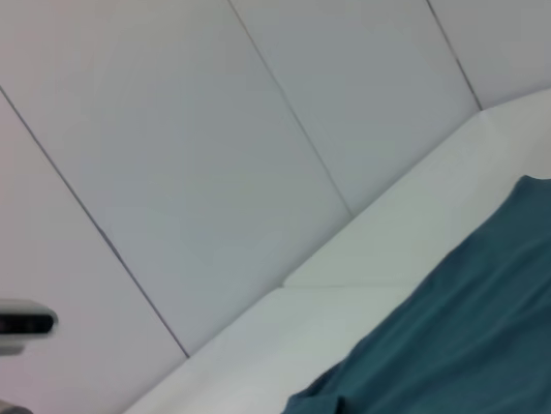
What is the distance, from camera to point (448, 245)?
75.2 cm

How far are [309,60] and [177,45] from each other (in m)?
0.23

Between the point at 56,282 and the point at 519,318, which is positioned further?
the point at 56,282

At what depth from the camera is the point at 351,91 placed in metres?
1.10

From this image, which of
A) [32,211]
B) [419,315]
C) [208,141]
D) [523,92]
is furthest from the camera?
[523,92]

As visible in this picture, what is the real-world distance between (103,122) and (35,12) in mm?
164

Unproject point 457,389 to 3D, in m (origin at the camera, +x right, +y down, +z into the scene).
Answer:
(0.141, 0.142, 0.483)

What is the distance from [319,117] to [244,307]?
34.8 centimetres

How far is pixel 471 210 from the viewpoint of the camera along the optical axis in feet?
2.66

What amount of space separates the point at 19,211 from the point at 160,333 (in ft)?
0.85

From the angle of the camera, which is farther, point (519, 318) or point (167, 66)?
point (167, 66)

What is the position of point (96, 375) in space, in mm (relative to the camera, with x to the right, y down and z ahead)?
(-248, 233, 872)

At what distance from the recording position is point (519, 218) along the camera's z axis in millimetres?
695

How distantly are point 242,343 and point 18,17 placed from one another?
1.726 ft

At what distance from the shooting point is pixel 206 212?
0.96 meters

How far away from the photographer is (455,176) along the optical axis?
0.97 meters

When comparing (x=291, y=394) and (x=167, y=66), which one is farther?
(x=167, y=66)

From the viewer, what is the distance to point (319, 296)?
2.772ft

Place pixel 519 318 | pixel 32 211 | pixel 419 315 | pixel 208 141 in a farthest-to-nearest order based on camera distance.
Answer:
pixel 208 141, pixel 32 211, pixel 419 315, pixel 519 318

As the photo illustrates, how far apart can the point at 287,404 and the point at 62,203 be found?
44.9 centimetres

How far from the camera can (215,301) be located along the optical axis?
3.160 feet

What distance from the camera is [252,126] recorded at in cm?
100.9

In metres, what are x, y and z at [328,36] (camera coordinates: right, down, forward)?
(0.090, -0.290, 1.082)
